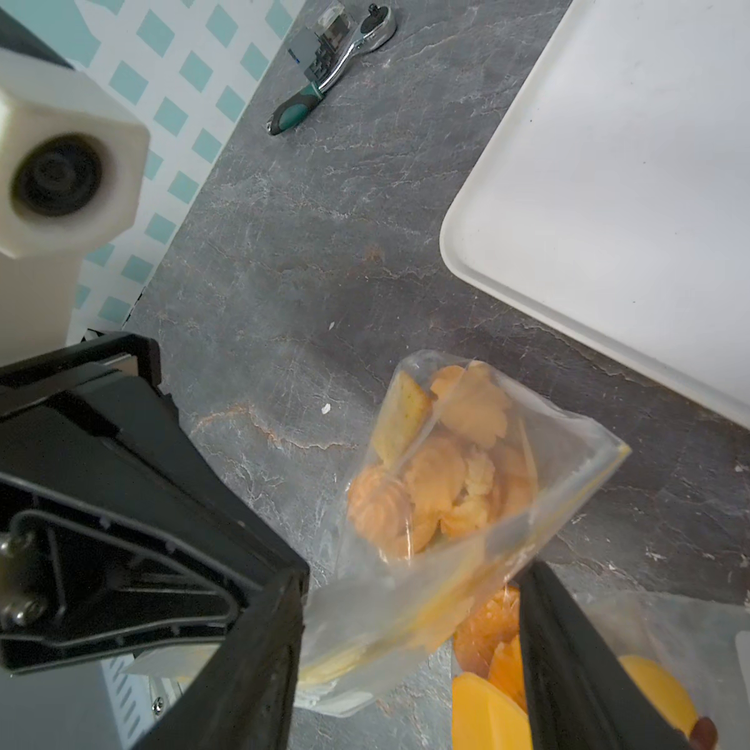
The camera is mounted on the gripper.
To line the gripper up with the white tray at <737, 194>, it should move 6.1 in to the right and 2.6 in up.
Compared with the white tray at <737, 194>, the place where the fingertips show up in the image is lower.
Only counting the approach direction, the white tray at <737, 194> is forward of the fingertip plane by 5.8 in.
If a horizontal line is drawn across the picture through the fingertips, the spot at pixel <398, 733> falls below it.
